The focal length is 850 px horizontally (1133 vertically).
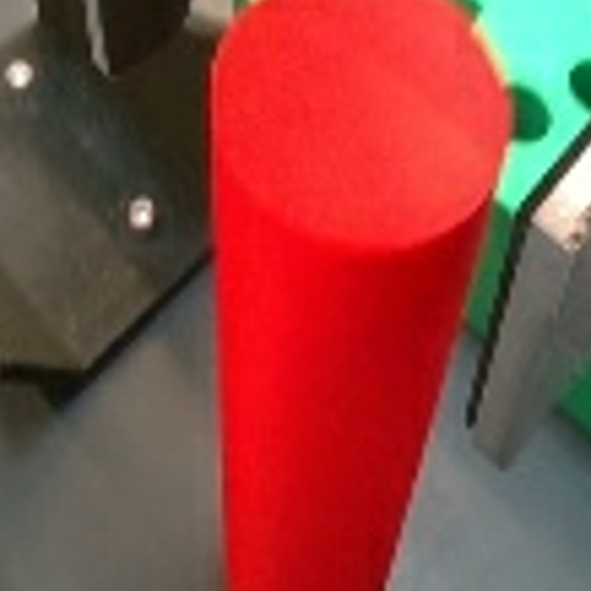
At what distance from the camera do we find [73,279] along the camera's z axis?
299mm

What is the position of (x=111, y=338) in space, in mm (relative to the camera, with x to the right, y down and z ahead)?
(-63, 11, 288)

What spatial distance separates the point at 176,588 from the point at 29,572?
4.6cm

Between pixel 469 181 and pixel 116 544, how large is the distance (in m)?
0.168

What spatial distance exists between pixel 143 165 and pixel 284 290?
19.7cm

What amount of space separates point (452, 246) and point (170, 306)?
0.184m

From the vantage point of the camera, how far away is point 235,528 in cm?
21.0

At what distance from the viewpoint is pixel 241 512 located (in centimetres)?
20.0

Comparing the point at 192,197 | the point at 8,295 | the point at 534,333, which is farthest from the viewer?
the point at 192,197

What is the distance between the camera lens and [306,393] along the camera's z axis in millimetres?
153

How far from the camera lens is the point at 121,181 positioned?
32.0 cm

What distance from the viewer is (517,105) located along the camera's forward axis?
0.297m

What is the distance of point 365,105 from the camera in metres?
0.140

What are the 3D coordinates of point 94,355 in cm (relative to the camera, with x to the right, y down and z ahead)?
(-6.8, 1.5, 28.4)

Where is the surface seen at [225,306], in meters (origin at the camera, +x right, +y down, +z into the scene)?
(-0.013, 0.002, 0.159)

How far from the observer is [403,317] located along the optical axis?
0.139m

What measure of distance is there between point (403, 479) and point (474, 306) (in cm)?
12.5

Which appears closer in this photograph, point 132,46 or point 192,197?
point 132,46

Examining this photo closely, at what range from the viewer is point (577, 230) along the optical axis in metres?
0.111

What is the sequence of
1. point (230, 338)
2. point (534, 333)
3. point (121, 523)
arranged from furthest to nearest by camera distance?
point (121, 523), point (230, 338), point (534, 333)

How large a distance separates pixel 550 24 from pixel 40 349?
0.641ft

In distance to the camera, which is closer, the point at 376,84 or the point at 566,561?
the point at 376,84

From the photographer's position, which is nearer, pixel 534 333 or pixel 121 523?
pixel 534 333
